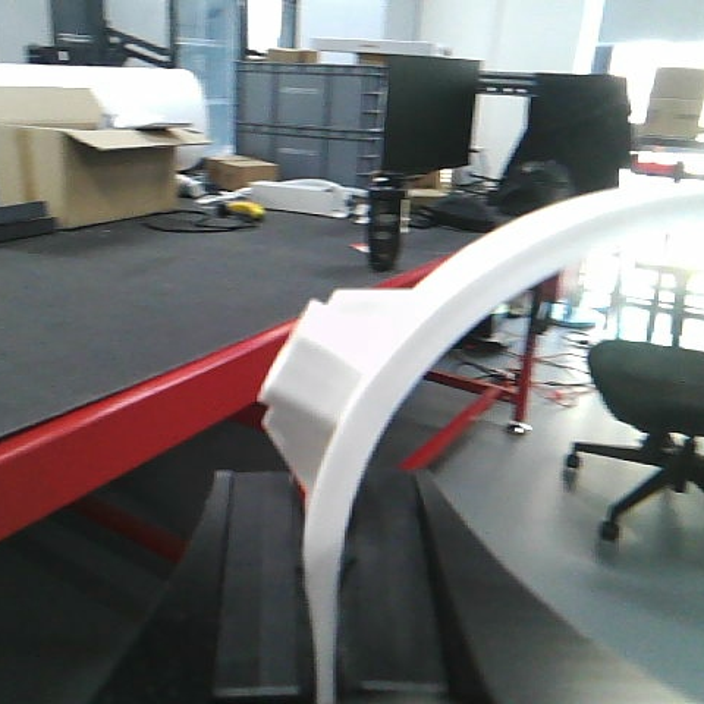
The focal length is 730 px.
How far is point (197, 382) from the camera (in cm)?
92.8
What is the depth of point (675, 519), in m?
2.378
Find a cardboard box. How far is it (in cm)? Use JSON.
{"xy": [231, 172], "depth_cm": 287.2}
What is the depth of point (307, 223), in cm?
223.2
